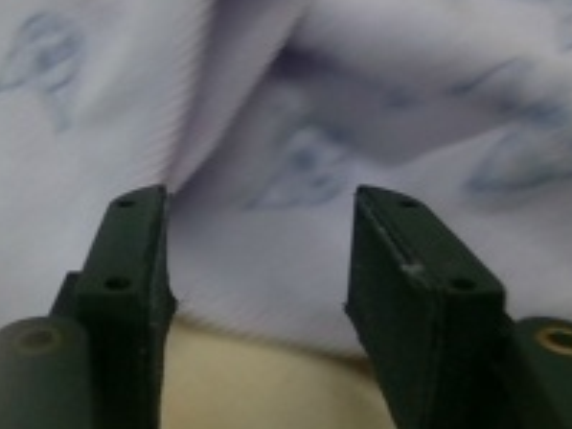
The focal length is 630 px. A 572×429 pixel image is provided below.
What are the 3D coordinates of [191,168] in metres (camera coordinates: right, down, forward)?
(-0.020, -0.010, 0.130)

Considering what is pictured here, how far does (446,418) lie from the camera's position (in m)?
0.08

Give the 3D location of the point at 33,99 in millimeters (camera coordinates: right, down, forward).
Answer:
(-65, -29, 152)

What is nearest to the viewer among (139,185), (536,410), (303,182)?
(536,410)

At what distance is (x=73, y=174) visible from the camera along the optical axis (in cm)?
13.9

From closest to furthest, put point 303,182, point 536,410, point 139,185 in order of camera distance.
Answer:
point 536,410, point 139,185, point 303,182

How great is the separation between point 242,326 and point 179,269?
1.8 cm

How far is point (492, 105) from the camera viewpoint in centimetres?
15.5

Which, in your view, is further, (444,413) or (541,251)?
(541,251)

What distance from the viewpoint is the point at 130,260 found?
0.251 feet

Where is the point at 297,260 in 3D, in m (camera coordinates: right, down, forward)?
(0.002, 0.010, 0.133)

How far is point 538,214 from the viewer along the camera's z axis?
137 millimetres

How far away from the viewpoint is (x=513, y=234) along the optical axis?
5.32 inches

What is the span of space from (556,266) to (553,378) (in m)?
0.07

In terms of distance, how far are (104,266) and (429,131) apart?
0.10 metres

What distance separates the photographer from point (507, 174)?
141 mm

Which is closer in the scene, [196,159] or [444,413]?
[444,413]

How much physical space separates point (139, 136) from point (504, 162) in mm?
79

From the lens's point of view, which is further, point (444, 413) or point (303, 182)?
point (303, 182)

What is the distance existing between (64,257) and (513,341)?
93 mm

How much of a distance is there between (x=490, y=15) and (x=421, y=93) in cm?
3.8

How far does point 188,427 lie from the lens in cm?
12.9

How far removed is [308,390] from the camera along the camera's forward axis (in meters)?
0.13
